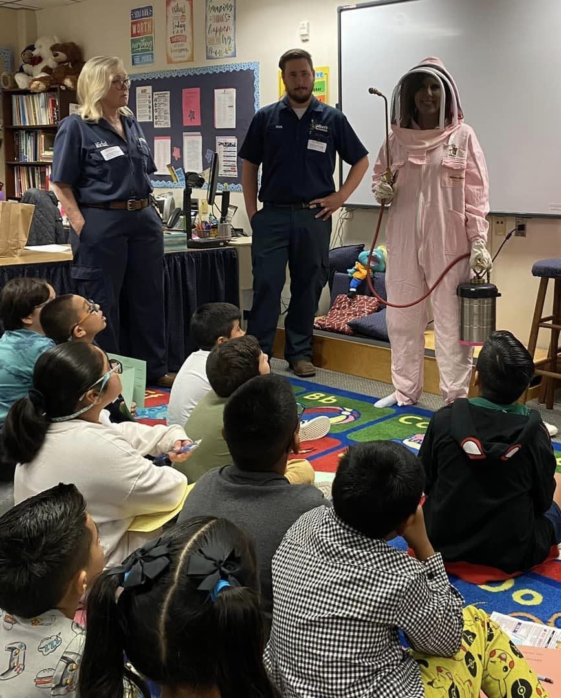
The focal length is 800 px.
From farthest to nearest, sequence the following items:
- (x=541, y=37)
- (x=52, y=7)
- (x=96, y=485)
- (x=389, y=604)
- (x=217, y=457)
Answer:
1. (x=52, y=7)
2. (x=541, y=37)
3. (x=217, y=457)
4. (x=96, y=485)
5. (x=389, y=604)

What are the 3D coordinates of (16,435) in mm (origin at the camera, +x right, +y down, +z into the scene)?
(-634, 207, 1919)

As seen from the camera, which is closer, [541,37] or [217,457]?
[217,457]

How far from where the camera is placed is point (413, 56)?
4738 millimetres

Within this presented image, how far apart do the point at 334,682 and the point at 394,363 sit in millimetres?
2788

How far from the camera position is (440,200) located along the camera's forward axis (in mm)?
3607

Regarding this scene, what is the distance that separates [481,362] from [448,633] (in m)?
1.00

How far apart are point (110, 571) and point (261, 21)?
528 centimetres

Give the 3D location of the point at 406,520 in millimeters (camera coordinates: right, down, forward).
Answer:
(224, 307, 1430)

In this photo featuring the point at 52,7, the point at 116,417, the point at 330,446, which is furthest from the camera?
the point at 52,7

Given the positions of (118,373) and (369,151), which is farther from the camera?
(369,151)

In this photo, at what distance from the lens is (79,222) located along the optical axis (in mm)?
3883

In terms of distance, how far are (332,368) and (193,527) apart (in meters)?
3.65

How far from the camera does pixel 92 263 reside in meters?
3.94

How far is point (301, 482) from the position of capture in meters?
2.34

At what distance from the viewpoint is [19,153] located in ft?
25.3

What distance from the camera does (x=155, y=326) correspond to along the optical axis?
4.30 metres

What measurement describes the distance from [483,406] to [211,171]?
3.34m

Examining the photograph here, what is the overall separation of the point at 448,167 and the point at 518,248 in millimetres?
1106

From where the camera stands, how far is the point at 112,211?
3.92 meters

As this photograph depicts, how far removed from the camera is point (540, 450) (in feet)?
7.13

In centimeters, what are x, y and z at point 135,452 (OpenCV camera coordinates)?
(-37, 26, 201)

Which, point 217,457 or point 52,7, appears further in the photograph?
point 52,7
